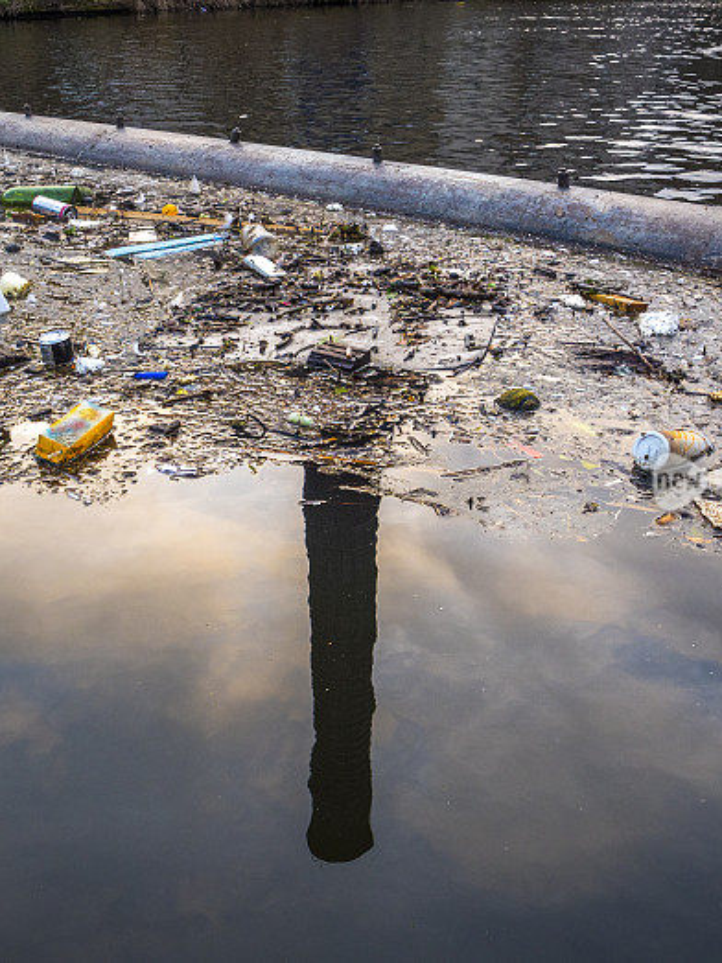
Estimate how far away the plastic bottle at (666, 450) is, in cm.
400.4
